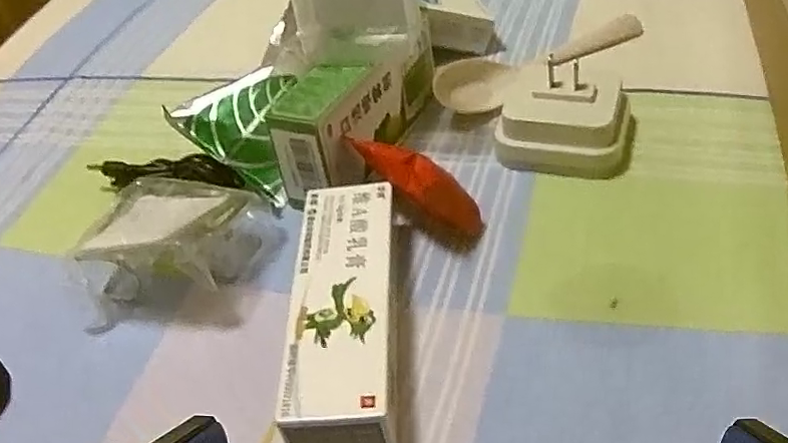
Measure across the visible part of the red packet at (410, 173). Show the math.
Physical size ≈ 6.4 cm
Edges: (369, 140), (482, 230)
Apparent size = √((482 − 369)² + (230 − 140)²) = 144 px
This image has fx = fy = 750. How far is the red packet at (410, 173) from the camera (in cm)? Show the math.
Depth = focal length × physical size ÷ apparent size = 750 × 6.4 ÷ 144 = 33.3 cm
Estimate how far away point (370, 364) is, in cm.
25.3
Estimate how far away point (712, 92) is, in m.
0.40
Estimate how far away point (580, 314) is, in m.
0.30
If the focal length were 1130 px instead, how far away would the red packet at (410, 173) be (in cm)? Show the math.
Depth = focal length × physical size ÷ apparent size = 1130 × 6.4 ÷ 144 = 50.2 cm
